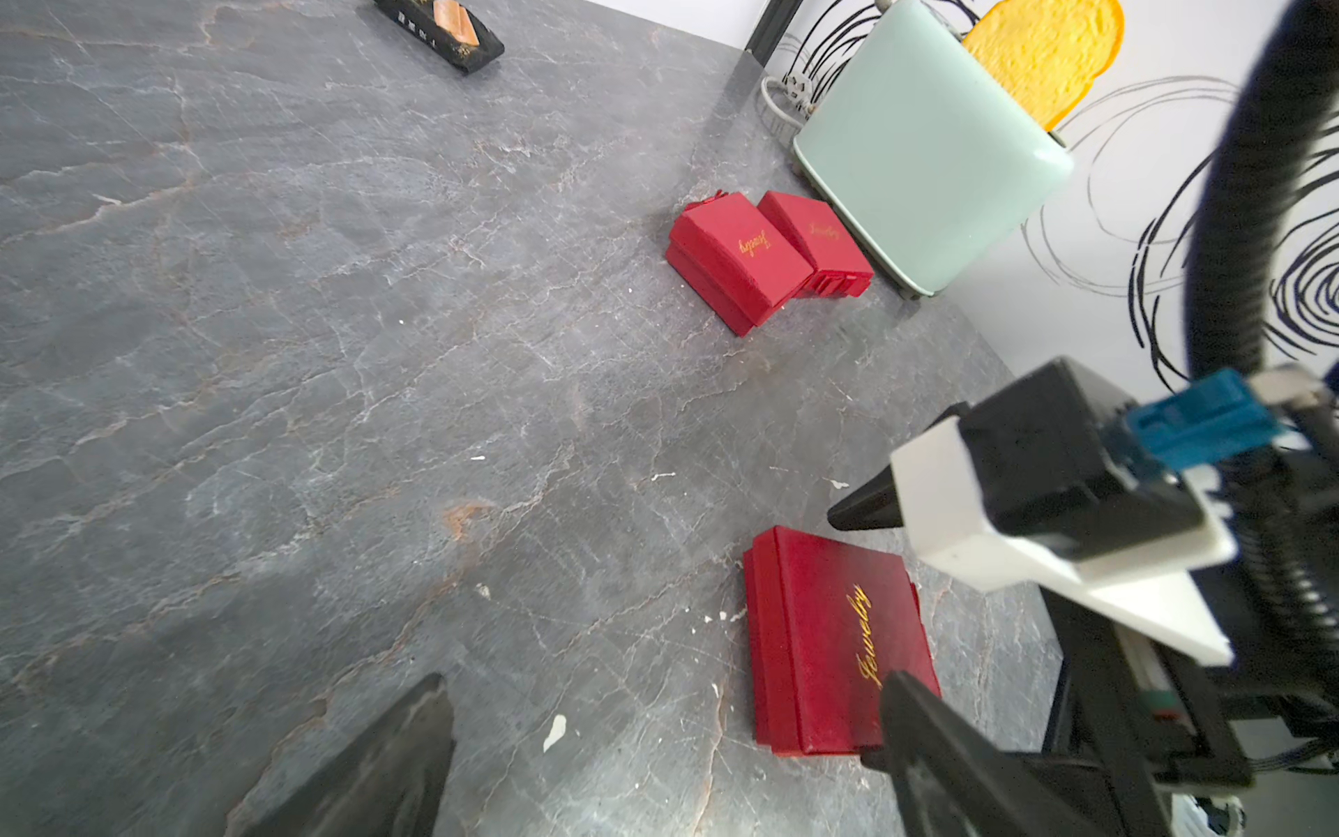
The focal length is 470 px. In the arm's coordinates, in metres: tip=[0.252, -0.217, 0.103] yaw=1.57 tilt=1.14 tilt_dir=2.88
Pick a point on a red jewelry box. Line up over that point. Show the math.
Red jewelry box: at (834, 605)
Spot straight below the gripper: (530, 722)
Offset right in the picture ≈ 0.122 m
Offset up in the picture ≈ 0.044 m
Picture right, in the arm's axes = (cos(yaw), sin(yaw)) = (cos(1.57), sin(1.57)) = (0.001, 1.000)
Picture up, in the arm's axes = (-sin(yaw), cos(yaw)) = (-1.000, 0.001)
Move = offset right * picture right + offset up * picture up = 0.122 * (0.001, 1.000) + 0.044 * (-1.000, 0.001) = (-0.044, 0.122) m
Target = tip + move = (0.252, -0.217) + (-0.044, 0.122) = (0.208, -0.095) m
Length of the move = sqrt((-0.044)^2 + 0.122^2) = 0.130 m
Already lined up (within 0.02 m)? 0.130 >= 0.02, so no
